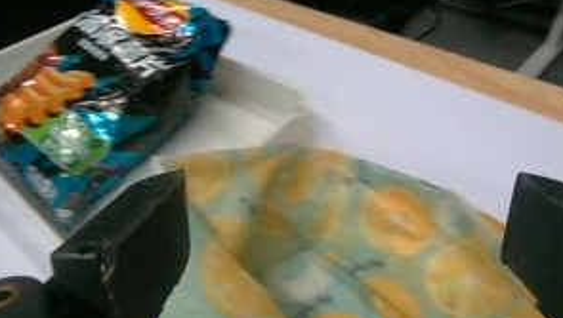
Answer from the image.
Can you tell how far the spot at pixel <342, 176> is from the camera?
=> Roughly 262 mm
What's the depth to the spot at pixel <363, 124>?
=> Roughly 366 mm
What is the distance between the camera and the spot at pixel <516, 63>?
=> Roughly 1472 mm
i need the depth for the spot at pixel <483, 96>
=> Roughly 377 mm
